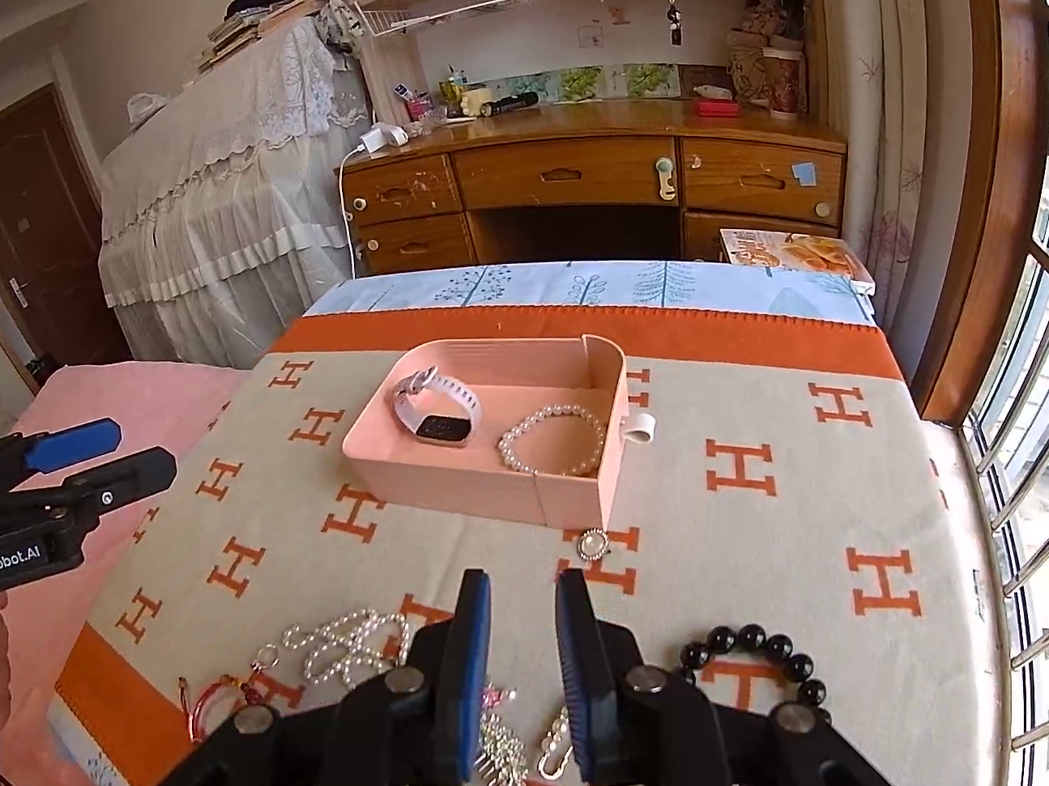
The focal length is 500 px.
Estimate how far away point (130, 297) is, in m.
1.59
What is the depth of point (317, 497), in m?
0.36
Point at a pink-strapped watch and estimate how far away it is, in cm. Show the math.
Location: (431, 428)
Endpoints: (398, 383), (471, 432)
Span in pixels = √((471 − 398)² + (432 − 383)²) = 88 px
Actual span ≈ 6.7 cm
Depth = focal length × actual span / span in pixels = 500 × 6.7 / 88 = 38.1 cm
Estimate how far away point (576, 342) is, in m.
0.35
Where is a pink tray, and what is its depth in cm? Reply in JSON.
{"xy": [517, 377], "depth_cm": 39.4}
